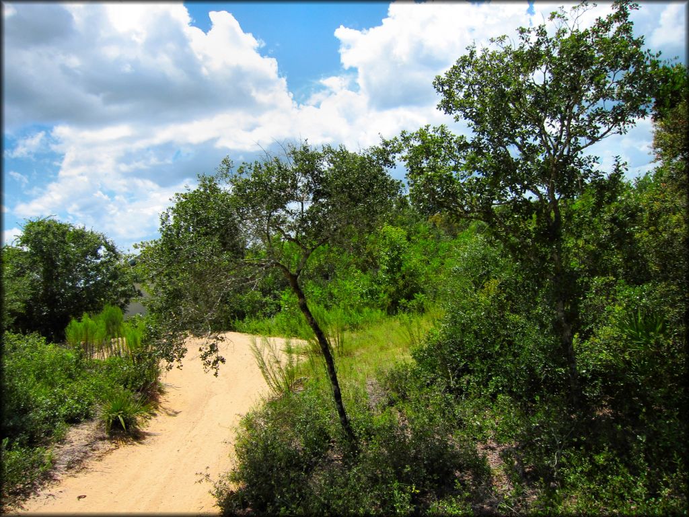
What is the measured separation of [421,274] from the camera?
531 inches

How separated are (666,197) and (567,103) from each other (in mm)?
2110

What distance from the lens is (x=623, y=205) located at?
16.6 feet

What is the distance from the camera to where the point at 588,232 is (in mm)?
5324

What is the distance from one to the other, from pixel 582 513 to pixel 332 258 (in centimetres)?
403

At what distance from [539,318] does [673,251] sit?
1769 mm

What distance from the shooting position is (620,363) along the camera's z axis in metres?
5.49

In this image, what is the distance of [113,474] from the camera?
6.04m

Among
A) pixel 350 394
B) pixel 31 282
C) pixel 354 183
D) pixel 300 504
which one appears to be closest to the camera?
pixel 300 504

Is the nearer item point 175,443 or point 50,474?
point 50,474

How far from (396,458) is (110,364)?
634 centimetres

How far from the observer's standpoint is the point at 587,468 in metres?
4.43

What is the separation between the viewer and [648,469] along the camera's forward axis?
434 cm

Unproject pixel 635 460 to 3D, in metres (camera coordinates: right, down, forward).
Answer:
(3.05, 2.11, 4.44)

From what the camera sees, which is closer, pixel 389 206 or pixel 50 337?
pixel 389 206

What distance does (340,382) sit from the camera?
7.55 metres

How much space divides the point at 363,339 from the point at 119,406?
5.39 meters

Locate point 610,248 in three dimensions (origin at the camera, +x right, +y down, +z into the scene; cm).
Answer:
(330, -12, 525)

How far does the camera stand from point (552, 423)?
518cm

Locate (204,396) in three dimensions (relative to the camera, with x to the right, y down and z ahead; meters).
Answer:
(-3.07, 3.01, 9.27)

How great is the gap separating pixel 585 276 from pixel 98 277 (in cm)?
1393

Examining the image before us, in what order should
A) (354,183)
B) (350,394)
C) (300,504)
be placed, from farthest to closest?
1. (350,394)
2. (354,183)
3. (300,504)

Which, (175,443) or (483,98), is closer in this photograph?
(483,98)
